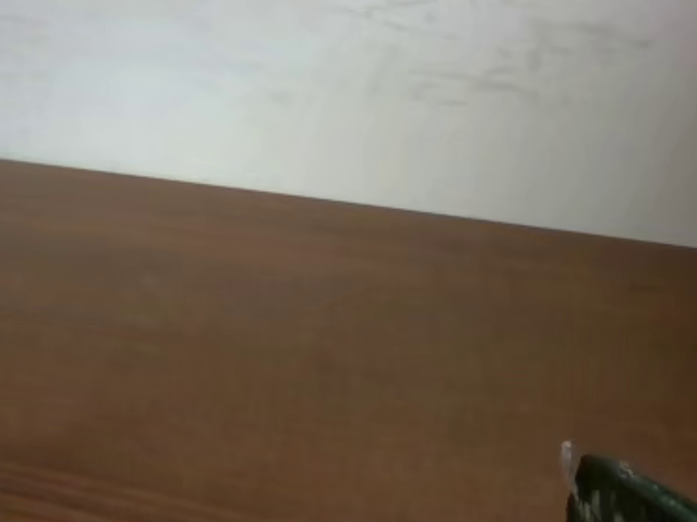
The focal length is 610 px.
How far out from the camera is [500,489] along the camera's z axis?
1.078 ft

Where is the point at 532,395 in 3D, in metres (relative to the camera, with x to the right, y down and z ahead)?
(0.115, 0.085, 0.401)

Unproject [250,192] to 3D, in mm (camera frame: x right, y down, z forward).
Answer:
(-103, -71, 627)

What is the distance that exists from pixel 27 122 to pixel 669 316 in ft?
2.04

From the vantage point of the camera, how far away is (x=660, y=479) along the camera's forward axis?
13.87 inches

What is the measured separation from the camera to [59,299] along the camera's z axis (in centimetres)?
41.4

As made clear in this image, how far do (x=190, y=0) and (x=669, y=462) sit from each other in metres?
0.51

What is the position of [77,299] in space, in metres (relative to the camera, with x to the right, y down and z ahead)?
(-0.194, 0.028, 0.418)

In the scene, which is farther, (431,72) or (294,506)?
(431,72)

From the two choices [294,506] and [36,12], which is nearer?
[294,506]

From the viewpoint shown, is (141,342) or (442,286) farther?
(442,286)

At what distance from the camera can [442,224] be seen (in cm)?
61.7

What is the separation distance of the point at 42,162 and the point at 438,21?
0.42 meters

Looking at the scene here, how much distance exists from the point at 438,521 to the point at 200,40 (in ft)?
1.50

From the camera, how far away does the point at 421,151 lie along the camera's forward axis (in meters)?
0.61

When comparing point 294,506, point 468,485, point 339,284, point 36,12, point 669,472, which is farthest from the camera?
point 36,12

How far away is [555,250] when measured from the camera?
0.60m

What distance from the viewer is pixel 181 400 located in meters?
0.35

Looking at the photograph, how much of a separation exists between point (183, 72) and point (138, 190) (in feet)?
0.41

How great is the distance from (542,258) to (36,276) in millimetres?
435

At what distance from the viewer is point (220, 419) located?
1.111 ft

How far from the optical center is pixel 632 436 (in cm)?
38.0

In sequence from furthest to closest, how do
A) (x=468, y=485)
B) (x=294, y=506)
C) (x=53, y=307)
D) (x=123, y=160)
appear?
(x=123, y=160)
(x=53, y=307)
(x=468, y=485)
(x=294, y=506)
